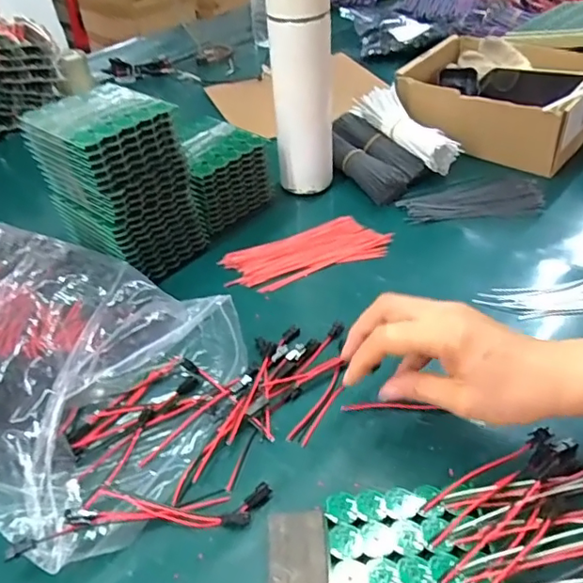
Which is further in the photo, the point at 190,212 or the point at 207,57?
the point at 207,57

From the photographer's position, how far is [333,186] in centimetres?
67.7

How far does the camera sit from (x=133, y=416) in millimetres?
422

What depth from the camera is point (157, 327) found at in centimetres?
41.0

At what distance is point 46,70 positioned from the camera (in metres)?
0.855

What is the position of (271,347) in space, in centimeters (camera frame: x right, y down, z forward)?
(-1.7, 4.7, 45.4)

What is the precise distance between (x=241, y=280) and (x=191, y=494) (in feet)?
0.764

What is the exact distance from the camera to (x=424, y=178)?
2.143 feet

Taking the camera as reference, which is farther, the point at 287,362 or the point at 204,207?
the point at 204,207

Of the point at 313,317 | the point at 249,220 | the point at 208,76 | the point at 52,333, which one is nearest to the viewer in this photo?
the point at 52,333

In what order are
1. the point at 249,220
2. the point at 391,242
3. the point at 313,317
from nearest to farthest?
1. the point at 313,317
2. the point at 391,242
3. the point at 249,220

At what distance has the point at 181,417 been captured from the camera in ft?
1.369

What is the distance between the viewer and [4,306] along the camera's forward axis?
0.441 m

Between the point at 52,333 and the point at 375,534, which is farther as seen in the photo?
the point at 52,333

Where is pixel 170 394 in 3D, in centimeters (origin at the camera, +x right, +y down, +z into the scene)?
(-9.6, 8.2, 43.3)

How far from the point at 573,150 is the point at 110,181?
530 millimetres

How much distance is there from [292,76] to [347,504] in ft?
1.391

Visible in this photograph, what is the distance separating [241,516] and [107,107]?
0.368 metres

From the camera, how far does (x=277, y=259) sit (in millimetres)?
559

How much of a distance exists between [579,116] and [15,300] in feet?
2.045

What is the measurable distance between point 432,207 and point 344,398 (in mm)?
286

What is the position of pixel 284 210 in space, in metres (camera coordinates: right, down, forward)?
(-0.008, -0.098, 0.655)

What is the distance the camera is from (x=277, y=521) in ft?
1.099
